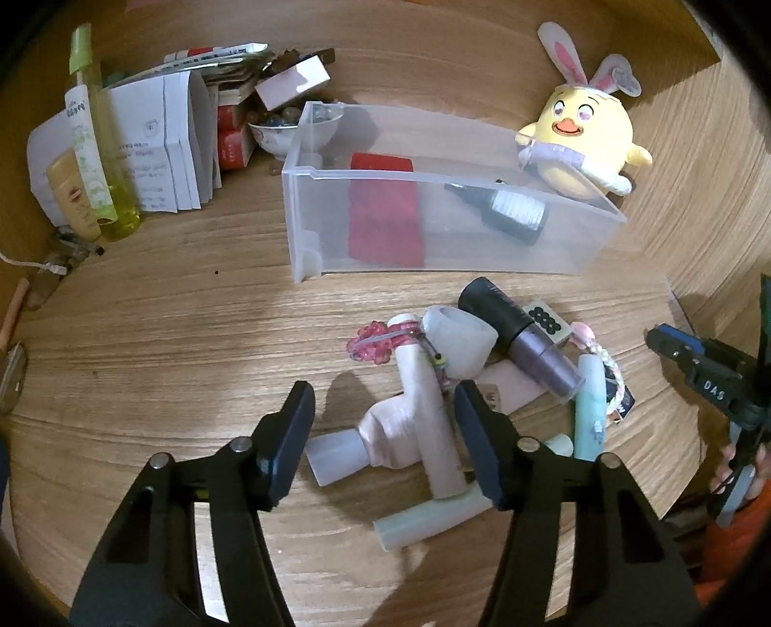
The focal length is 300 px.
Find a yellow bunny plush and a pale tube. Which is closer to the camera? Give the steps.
Yellow bunny plush: at (582, 129), depth ≈ 26.2 cm
Pale tube: at (416, 373), depth ≈ 12.3 cm
Compare the depths: 12.3 < 26.2
Answer: pale tube
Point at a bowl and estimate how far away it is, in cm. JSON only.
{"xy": [274, 140], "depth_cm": 25.0}
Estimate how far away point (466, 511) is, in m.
0.100
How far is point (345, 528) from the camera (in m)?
0.103
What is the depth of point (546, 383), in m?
0.138
